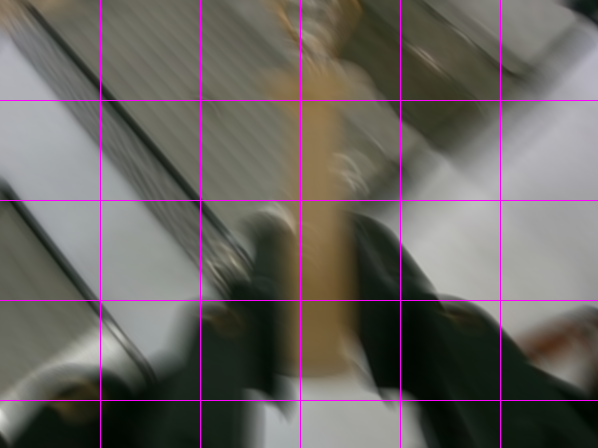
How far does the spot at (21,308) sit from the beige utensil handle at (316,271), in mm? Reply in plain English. The distance separating the beige utensil handle at (316,271) and the spot at (21,308) is roughly 178 mm.
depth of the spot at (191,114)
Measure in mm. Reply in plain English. Looking through the camera, the spot at (191,114) is about 262 mm away.
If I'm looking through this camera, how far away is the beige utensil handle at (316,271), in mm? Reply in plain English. Relative to the camera, the beige utensil handle at (316,271) sits at a depth of 83 mm.
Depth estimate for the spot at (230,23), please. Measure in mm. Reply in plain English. From the viewpoint of this photo, the spot at (230,23) is 307 mm away.
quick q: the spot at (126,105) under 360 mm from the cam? Yes
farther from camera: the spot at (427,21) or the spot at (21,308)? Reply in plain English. Comparing the spot at (21,308) and the spot at (427,21), the more distant object is the spot at (427,21).
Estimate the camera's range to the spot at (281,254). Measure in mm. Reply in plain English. The distance from the camera to the spot at (281,254) is 79 mm.
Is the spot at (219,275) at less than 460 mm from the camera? Yes
